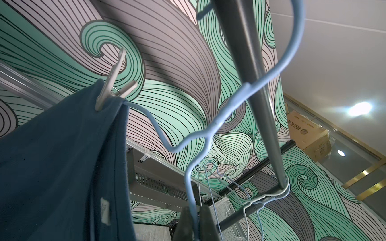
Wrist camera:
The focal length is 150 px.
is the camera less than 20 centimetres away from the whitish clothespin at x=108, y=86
Yep.

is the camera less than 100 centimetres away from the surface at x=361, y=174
Nope.

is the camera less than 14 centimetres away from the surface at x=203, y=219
Yep.

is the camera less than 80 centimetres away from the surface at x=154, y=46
Yep.

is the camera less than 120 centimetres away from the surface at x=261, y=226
Yep.

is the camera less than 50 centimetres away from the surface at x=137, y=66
Yep.

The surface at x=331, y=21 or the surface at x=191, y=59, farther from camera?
The surface at x=331, y=21.

